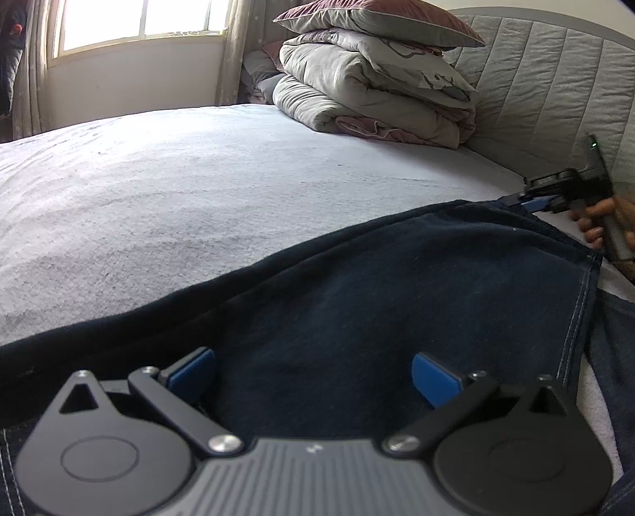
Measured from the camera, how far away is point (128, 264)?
0.185 meters

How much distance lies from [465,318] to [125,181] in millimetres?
388

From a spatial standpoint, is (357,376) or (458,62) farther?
(458,62)

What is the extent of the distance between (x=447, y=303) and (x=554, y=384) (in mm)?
118

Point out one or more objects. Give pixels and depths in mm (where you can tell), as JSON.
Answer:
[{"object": "padded headboard", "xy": [563, 83]}, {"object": "bright window", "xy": [140, 17]}, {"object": "dark navy garment", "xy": [399, 304], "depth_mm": 178}, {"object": "pale grey bed", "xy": [173, 189], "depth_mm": 304}, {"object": "mauve pillow", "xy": [369, 17]}]

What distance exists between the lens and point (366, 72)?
24.10 inches

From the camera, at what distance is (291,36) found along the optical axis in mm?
1772

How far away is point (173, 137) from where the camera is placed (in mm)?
547

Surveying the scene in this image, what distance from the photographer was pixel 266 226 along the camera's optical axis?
256mm

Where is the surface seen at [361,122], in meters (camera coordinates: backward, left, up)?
(-0.712, -0.110, 0.340)

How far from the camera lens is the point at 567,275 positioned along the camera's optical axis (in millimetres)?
236

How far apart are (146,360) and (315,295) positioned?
99 millimetres

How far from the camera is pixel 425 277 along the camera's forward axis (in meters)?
0.208

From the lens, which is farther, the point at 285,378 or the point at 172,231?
the point at 172,231

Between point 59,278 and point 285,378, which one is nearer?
point 285,378

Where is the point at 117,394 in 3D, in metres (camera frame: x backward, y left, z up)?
(-0.073, 0.062, -0.041)

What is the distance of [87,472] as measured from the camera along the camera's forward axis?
0.120 feet

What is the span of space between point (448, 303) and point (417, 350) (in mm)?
54
